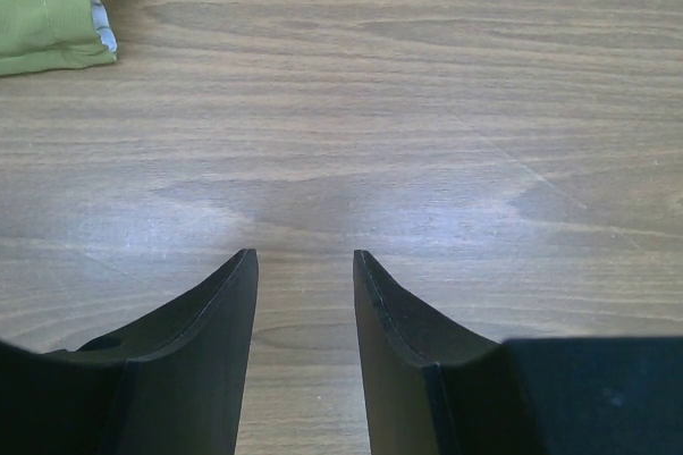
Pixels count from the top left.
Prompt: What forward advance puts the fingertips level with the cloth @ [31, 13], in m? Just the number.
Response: 0.102

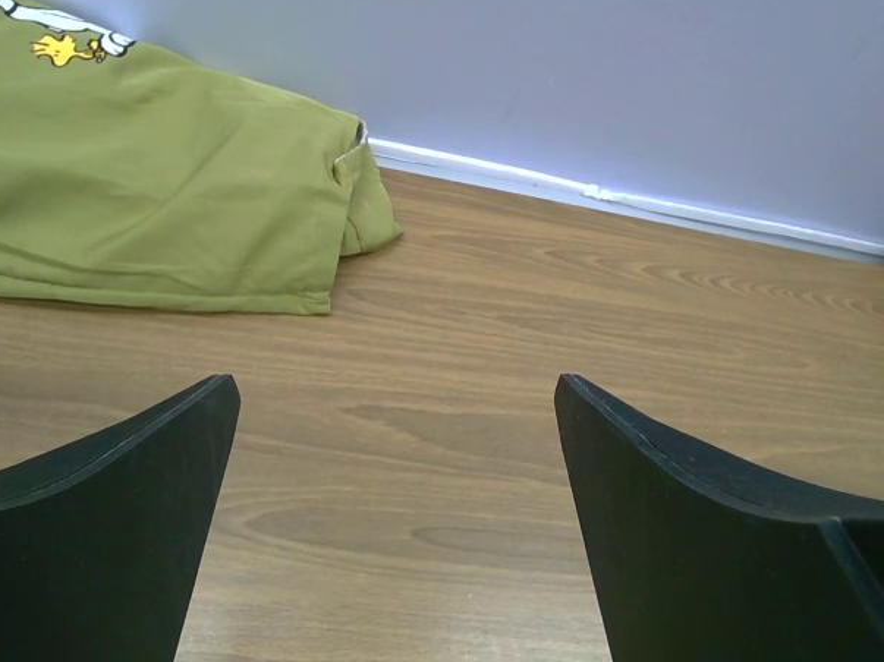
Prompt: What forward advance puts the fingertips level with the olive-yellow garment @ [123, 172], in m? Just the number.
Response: 0.229

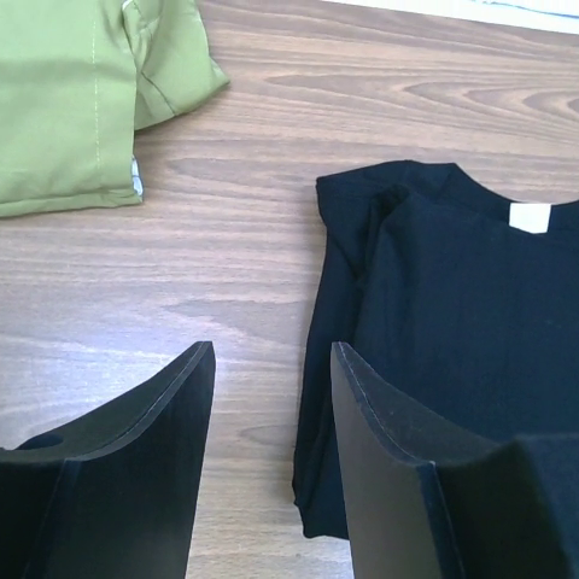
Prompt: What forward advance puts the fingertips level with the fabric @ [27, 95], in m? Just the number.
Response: 0.162

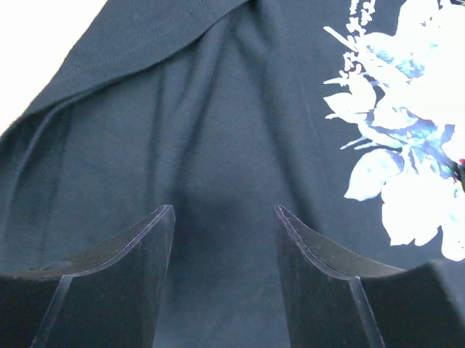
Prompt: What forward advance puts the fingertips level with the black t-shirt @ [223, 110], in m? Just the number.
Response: 0.073

